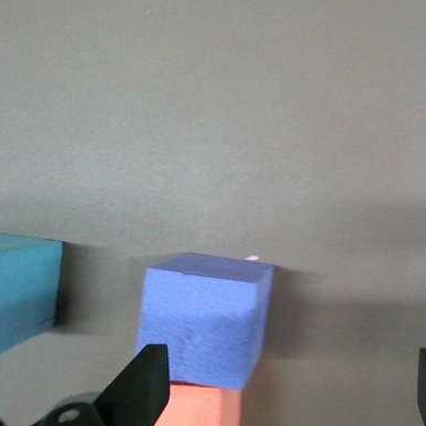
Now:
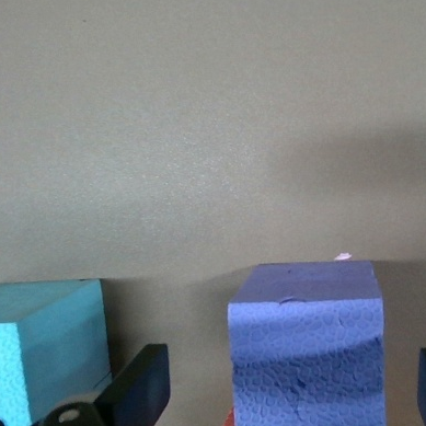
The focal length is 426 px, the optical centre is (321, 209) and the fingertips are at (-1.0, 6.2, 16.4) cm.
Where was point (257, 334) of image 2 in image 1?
[163, 294]
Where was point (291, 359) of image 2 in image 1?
[184, 317]
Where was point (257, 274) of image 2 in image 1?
[182, 257]
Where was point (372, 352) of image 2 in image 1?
[243, 321]
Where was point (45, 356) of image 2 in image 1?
[8, 286]
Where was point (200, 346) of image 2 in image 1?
[131, 308]
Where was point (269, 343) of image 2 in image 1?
[170, 302]
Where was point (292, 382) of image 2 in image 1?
[182, 334]
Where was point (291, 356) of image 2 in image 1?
[184, 314]
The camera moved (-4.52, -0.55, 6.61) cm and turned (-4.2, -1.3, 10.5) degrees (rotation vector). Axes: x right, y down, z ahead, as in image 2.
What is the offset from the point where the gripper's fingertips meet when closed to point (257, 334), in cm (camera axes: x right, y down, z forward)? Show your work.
In image 1: (163, 294)
Lens distortion: small
Corrected for the turn = (163, 294) rotated by (4.2, 1.3, -10.5) degrees = (191, 287)
Shift in x = 191 - 257 = -66 px
Pixels from centre = 191 - 321 = -130 px
Depth = (focal length · move right - pixels from centre · move ahead) / shift = (426 · (-4.52) - (-130) · 6.61) / (-66) = (-1925.52 - (-859.3)) / (-66) = -1066.22 / (-66) = 16.2 cm
Right of the camera = (x - centre x) · depth / focal length = (257 - 321) · 16.2 / 426 = -2.4 cm
Down from the camera = (y - centre y) · depth / focal length = (334 - 209) · 16.2 / 426 = 4.8 cm
Offset = (right, down, depth) - fingertips = (-2.4, 4.8, 16.2) - (-1.0, 6.2, 16.4) = (-1.4, -1.4, -0.2) cm
If I closed now, would that point be between the fingertips? maybe
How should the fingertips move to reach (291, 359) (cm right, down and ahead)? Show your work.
In image 1: (184, 317)
Lens distortion: small
Corrected for the turn = (184, 317) rotated by (4.2, 1.3, -10.5) degrees = (215, 305)
Shift in x = 215 - 291 = -76 px
Pixels from centre = 215 - 321 = -106 px
Depth = (focal length · move right - pixels from centre · move ahead) / shift = (426 · (-4.52) - (-106) · 6.61) / (-76) = (-1925.52 - (-700.66)) / (-76) = -1224.86 / (-76) = 16.1 cm
Right of the camera = (x - centre x) · depth / focal length = (291 - 321) · 16.1 / 426 = -1.1 cm
Down from the camera = (y - centre y) · depth / focal length = (359 - 209) · 16.1 / 426 = 5.7 cm
Offset = (right, down, depth) - fingertips = (-1.1, 5.7, 16.1) - (-1.0, 6.2, 16.4) = (-0.1, -0.5, -0.3) cm
If I closed now, would that point be between the fingertips? yes
